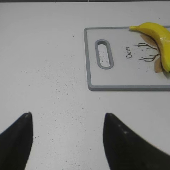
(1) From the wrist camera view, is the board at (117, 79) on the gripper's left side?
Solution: no
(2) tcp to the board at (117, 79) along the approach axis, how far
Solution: 28.0 centimeters
